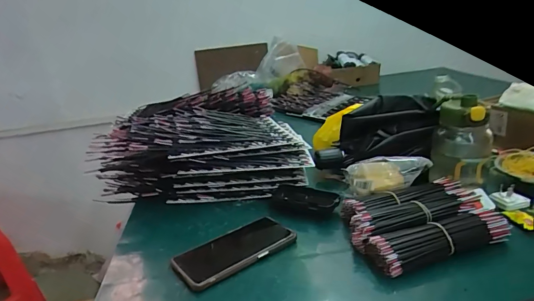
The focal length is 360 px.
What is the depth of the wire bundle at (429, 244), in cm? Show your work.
Edges: (369, 259), (509, 223)
True size ≈ 18.5 cm
Apparent size = sqrt((509 - 369)^2 + (259 - 223)^2) = 145 px
Distance = focal length * true size / apparent size = 360 * 18.5 / 145 = 45.9 cm
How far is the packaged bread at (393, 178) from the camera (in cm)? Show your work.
Edges: (346, 181), (432, 164)
True size ≈ 14.4 cm
Apparent size = sqrt((432 - 346)^2 + (181 - 164)^2) = 88 px
Distance = focal length * true size / apparent size = 360 * 14.4 / 88 = 58.9 cm
